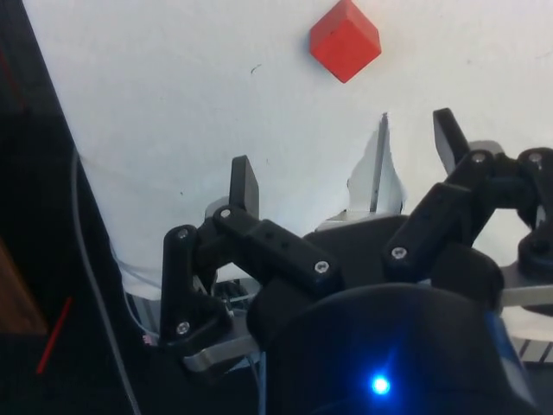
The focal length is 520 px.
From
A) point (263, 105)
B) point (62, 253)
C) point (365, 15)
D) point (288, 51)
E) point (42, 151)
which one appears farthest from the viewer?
point (42, 151)

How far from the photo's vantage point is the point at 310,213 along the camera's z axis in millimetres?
717

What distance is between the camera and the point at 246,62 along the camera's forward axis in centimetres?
57.4

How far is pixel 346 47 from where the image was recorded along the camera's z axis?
498mm

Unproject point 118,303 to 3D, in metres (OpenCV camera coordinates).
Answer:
(-0.315, 0.170, 1.042)

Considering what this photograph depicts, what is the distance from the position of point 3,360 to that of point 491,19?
99.8 centimetres

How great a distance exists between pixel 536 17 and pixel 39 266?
1.035 meters

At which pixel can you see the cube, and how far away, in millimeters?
(345,40), 493 millimeters

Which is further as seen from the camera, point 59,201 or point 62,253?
point 59,201

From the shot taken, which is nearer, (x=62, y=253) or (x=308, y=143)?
(x=308, y=143)

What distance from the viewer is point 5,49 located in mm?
1459

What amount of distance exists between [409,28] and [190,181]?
33.0 cm

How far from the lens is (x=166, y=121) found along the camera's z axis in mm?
635

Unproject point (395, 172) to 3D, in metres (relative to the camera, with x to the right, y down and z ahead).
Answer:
(0.143, -0.054, 0.643)

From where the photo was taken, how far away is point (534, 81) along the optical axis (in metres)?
0.563

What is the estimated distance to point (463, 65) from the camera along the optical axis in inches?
21.90

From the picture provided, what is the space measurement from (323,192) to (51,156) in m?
1.023

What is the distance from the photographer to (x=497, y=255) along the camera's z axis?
2.445 ft
